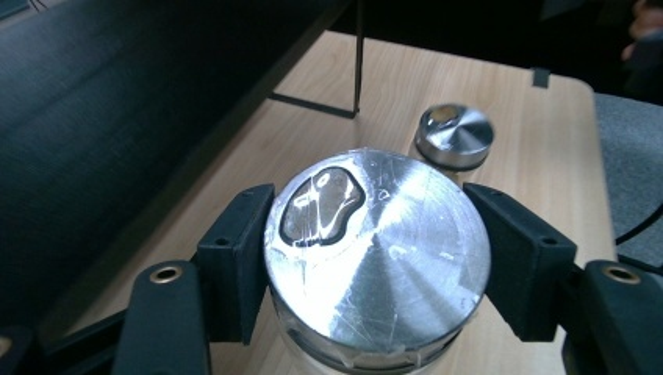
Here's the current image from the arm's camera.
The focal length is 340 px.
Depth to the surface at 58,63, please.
I'd estimate 28.3cm.

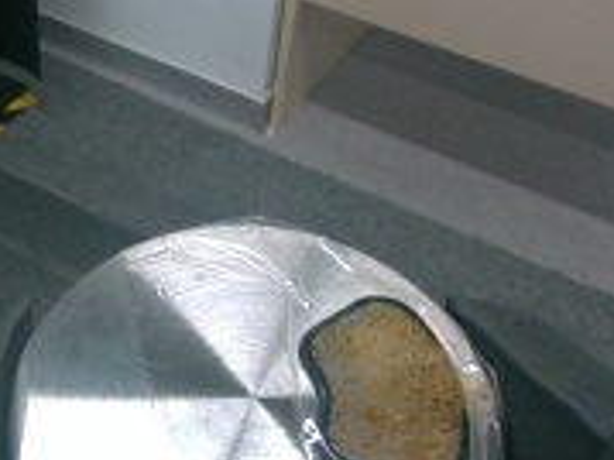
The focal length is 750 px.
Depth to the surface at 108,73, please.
I'd estimate 207.2cm.

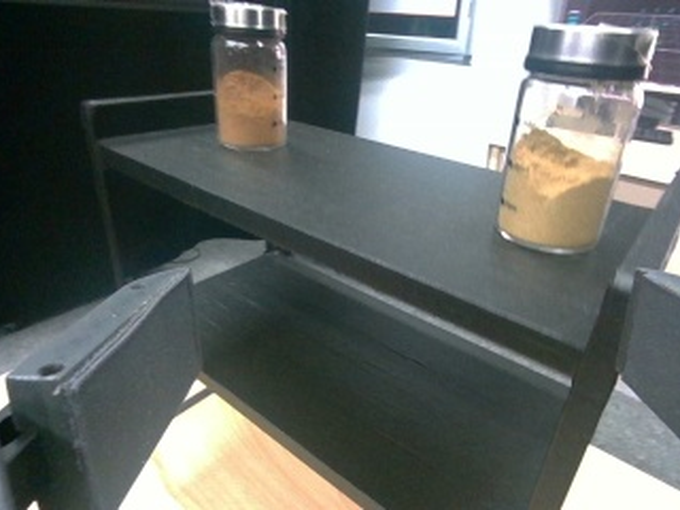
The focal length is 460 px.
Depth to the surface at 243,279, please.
I'd estimate 54.2cm.

